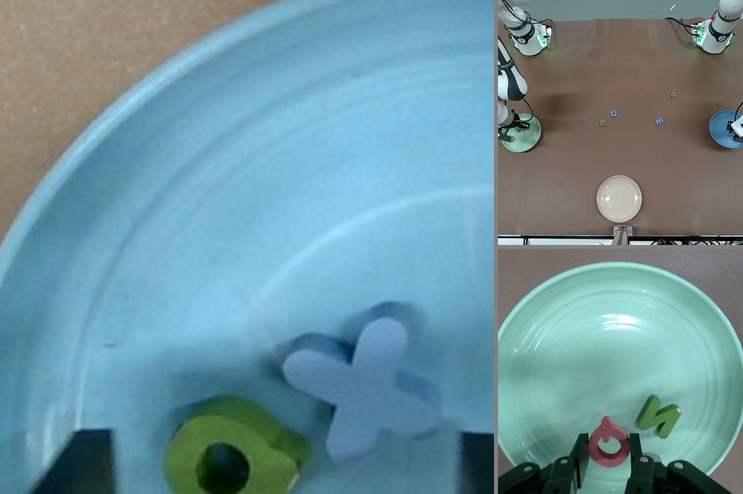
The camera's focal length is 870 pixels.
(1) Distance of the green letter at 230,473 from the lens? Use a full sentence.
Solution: Along the camera's viewing axis, the green letter at 230,473 is 6.9 inches out.
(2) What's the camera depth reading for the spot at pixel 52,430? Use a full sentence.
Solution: The distance from the camera to the spot at pixel 52,430 is 6.9 inches.
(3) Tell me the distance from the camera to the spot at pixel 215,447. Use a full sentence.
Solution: The estimated depth of the spot at pixel 215,447 from the camera is 6.9 inches.
